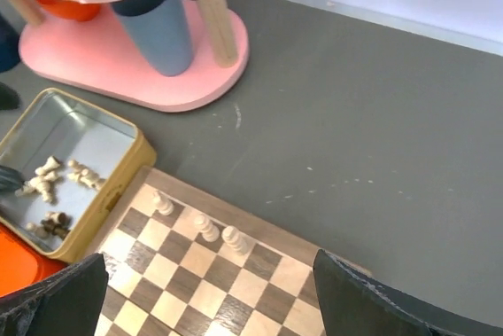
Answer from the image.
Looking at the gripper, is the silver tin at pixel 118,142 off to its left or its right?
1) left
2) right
1)

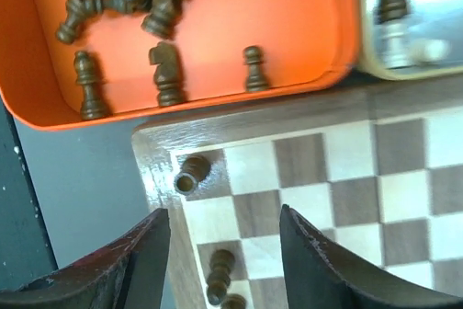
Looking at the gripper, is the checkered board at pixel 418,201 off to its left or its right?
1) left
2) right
2)

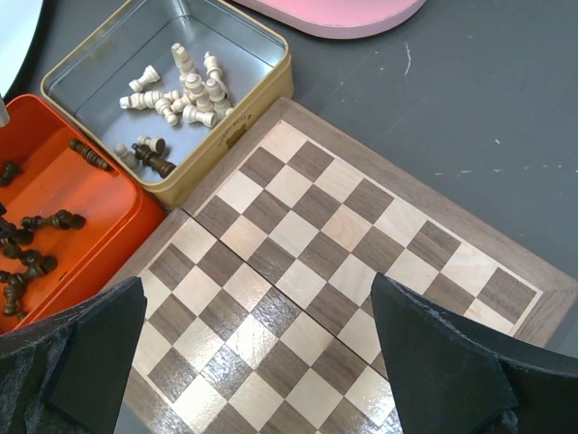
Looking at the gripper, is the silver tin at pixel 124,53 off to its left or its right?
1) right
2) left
2)

